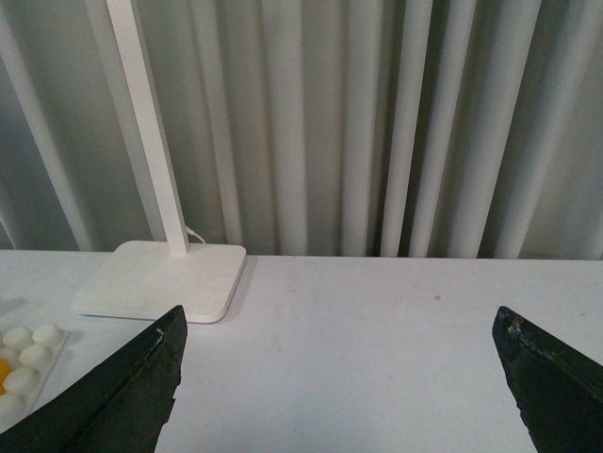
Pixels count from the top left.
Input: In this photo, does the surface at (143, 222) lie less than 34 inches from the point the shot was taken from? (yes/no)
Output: Yes
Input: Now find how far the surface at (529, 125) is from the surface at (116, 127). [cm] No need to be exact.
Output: Approx. 59 centimeters
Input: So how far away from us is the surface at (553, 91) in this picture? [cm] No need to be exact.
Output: Approx. 47 centimeters
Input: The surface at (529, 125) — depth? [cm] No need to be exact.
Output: Approx. 50 centimeters
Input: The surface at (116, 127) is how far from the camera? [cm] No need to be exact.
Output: Approx. 56 centimeters
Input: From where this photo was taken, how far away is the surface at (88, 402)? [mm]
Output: Approx. 66 millimeters
